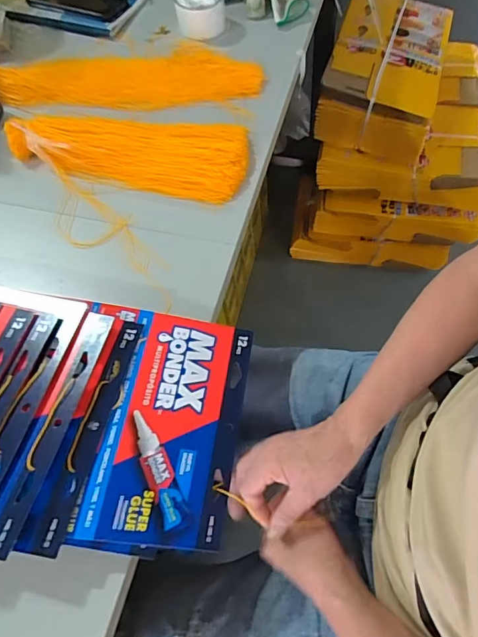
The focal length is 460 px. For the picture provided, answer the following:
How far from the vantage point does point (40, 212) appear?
64.8 centimetres

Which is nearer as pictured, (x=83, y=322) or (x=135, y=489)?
(x=135, y=489)

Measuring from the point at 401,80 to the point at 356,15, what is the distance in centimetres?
21.1

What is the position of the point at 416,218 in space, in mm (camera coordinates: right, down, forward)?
(495, -276, 1205)

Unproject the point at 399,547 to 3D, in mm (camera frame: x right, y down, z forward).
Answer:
(146, 204, 399)

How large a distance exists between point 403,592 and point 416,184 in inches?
39.71

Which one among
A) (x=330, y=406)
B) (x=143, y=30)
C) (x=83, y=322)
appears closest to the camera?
(x=83, y=322)

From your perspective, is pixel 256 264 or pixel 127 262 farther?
pixel 256 264

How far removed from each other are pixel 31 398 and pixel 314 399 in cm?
32.5

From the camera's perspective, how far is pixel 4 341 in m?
0.483

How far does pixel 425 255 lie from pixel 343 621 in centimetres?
115.2

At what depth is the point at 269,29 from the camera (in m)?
0.828

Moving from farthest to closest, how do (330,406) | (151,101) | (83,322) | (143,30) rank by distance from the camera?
(143,30), (151,101), (330,406), (83,322)

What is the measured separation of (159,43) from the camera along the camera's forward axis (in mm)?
816

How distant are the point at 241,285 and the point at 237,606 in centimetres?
93.4

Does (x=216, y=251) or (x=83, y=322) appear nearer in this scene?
(x=83, y=322)

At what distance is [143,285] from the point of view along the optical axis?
0.589m

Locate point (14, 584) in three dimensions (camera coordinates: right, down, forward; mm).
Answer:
(-196, 238, 449)

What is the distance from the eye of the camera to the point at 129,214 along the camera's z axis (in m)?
0.636

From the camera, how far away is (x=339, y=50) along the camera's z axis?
111.0 cm

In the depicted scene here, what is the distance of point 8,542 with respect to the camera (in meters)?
0.411

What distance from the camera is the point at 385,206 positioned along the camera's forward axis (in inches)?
48.18

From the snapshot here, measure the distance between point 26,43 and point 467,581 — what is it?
98.6cm
